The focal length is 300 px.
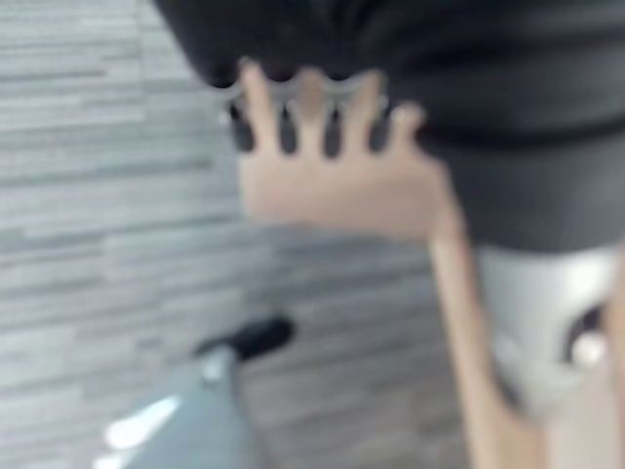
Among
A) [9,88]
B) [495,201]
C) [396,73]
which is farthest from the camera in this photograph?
[9,88]

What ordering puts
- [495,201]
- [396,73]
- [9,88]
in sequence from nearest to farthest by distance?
[396,73] → [495,201] → [9,88]

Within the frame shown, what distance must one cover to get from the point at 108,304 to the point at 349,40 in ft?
2.07

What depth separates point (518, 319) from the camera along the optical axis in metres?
0.13

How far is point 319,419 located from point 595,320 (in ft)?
1.89

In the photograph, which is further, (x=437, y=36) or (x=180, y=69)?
(x=180, y=69)

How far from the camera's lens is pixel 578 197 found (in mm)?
79

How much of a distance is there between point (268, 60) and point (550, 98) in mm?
69

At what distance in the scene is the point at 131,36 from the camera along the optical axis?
0.56m

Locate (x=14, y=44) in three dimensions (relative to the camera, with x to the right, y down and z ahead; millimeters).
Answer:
(-545, -371, 532)

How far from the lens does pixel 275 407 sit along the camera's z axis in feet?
1.93

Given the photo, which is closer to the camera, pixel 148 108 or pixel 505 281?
pixel 505 281

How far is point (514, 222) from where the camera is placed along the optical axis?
9.2 centimetres

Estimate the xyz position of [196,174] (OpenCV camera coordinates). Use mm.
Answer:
(-229, -146, 574)

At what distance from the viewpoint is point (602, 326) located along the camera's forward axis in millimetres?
138

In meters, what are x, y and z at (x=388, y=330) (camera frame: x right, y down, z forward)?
(0.142, 0.163, 0.632)

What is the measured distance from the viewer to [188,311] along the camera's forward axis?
56.6cm

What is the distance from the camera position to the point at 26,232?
530mm

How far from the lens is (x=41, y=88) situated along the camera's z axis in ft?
1.77

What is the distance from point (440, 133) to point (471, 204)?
0.083ft

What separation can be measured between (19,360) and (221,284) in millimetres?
362

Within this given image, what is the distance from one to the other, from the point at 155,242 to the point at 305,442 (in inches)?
18.84

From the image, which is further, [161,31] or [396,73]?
[161,31]
